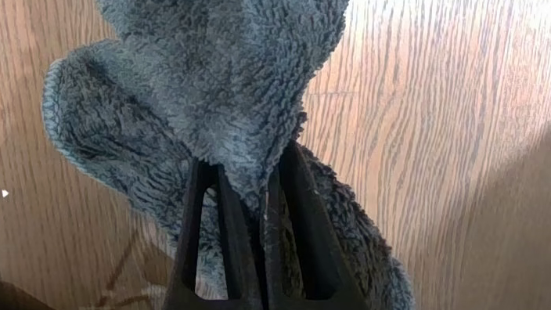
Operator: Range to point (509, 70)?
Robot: around 49.0 centimeters
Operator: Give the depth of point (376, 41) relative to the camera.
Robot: around 46.2 centimeters
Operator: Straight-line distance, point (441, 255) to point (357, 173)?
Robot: around 14.2 centimeters
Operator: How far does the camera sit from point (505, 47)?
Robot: around 48.0 centimeters
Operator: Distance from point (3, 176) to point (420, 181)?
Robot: around 41.3 centimeters
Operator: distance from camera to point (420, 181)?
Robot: around 52.5 centimeters
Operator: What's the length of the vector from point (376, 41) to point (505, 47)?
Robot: around 11.6 centimeters
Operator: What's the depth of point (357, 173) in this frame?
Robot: around 51.2 centimeters
